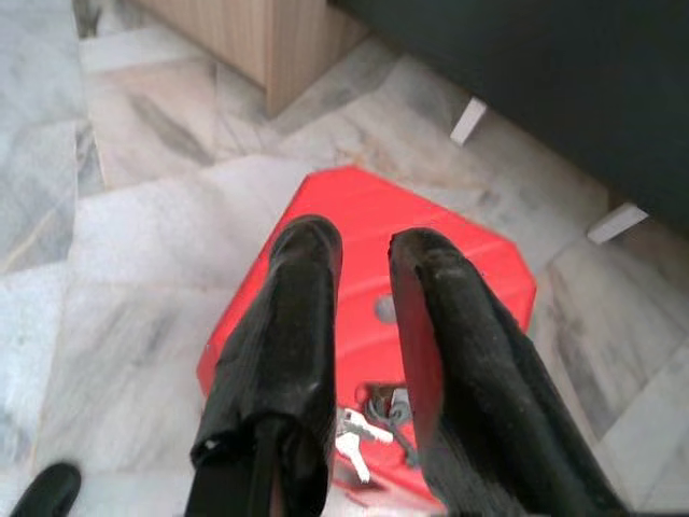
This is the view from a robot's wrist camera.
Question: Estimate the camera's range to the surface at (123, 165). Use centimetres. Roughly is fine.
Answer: 92 cm.

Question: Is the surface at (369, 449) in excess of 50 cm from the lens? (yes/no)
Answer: No.

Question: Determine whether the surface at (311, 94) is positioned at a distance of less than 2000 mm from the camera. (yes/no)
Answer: Yes.

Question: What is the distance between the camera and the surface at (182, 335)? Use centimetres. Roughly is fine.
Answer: 80 cm.

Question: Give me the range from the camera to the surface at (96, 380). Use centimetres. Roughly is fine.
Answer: 75 cm.

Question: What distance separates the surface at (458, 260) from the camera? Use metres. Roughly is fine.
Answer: 0.08 m.

